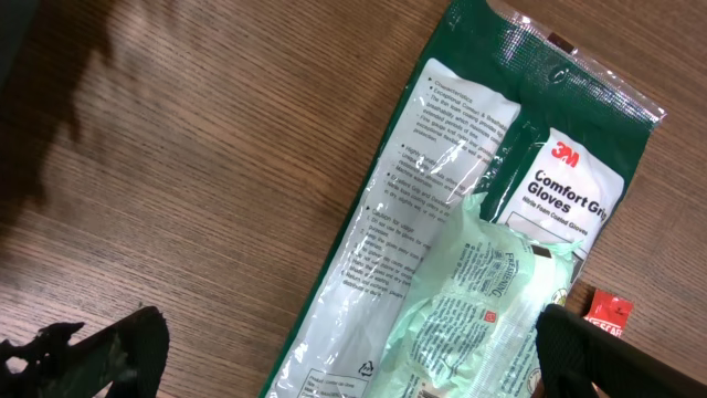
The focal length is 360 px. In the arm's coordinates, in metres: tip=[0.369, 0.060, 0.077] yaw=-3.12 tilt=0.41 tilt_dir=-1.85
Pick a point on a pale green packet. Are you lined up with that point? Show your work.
Pale green packet: at (489, 276)
Where the gripper would land: (331, 255)
Error right in the picture: about 0.065 m
Error up in the picture: about -0.001 m
Picture right, in the arm's axes = (cos(yaw), sin(yaw)) = (cos(-3.12), sin(-3.12)) = (-1.000, -0.022)
Picture up, in the arm's axes = (-sin(yaw), cos(yaw)) = (0.022, -1.000)
Move = error right * picture right + error up * picture up = 0.065 * (-1.000, -0.022) + (-0.001) * (0.022, -1.000) = (-0.065, 0.000) m
Goal = tip + move = (0.369, 0.060) + (-0.065, 0.000) = (0.304, 0.060) m
Distance to move = sqrt((-0.065)^2 + 0.000^2) = 0.065 m
Lined up (within 0.02 m)? 0.065 >= 0.02, so no
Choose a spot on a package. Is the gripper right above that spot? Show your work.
Package: at (494, 84)
Where the gripper would land: (331, 255)
Error right in the picture: about 0.081 m
Error up in the picture: about 0.087 m
Picture right, in the arm's axes = (cos(yaw), sin(yaw)) = (cos(-3.12), sin(-3.12)) = (-1.000, -0.022)
Picture up, in the arm's axes = (-sin(yaw), cos(yaw)) = (0.022, -1.000)
Move = error right * picture right + error up * picture up = 0.081 * (-1.000, -0.022) + 0.087 * (0.022, -1.000) = (-0.079, -0.089) m
Goal = tip + move = (0.369, 0.060) + (-0.079, -0.089) = (0.290, -0.029) m
Distance to move = sqrt((-0.079)^2 + (-0.089)^2) = 0.119 m
Lined up (within 0.02 m)? 0.119 >= 0.02, so no
